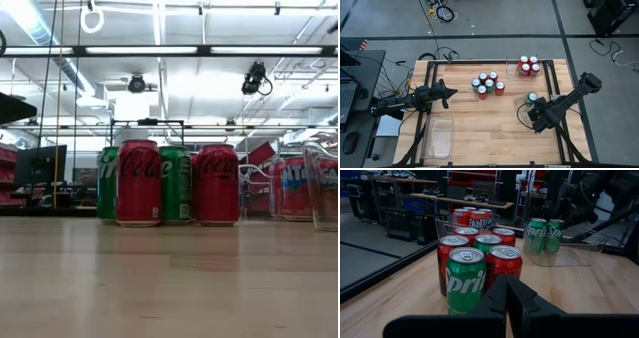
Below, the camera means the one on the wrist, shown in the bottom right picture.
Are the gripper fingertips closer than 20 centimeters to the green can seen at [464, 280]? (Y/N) Y
